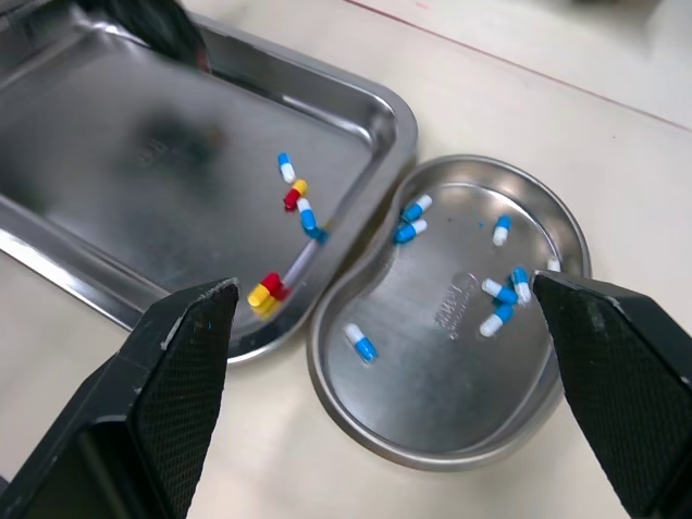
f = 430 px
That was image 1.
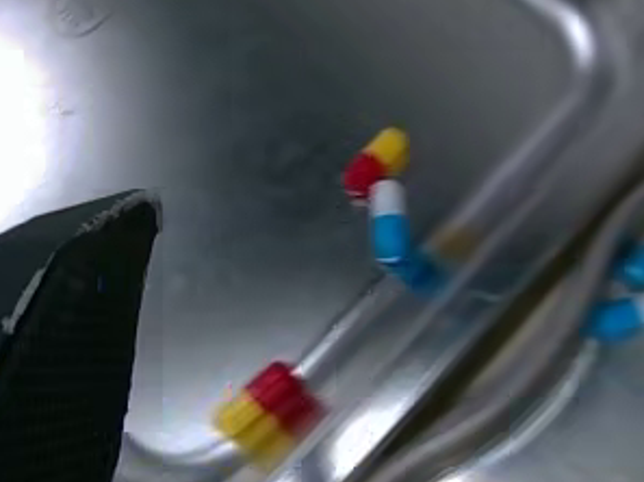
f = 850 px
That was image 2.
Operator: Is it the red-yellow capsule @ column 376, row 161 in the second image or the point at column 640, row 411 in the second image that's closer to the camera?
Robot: point at column 640, row 411 in the second image
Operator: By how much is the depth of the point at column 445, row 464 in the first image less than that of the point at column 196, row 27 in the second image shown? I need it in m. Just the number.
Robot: 0.072
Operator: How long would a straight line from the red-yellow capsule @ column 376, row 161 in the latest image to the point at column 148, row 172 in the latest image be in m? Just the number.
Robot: 0.062
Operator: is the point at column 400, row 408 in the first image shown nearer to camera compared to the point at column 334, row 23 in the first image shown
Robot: Yep
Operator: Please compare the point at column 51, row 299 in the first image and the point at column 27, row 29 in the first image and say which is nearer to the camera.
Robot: point at column 51, row 299 in the first image
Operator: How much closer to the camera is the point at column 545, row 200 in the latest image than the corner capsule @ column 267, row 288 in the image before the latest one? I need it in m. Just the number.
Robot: 0.035
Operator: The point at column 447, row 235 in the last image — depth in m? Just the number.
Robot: 0.207
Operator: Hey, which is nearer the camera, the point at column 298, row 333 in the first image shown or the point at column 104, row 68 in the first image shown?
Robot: point at column 298, row 333 in the first image shown
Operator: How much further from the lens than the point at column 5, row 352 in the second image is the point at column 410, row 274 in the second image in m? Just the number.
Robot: 0.138
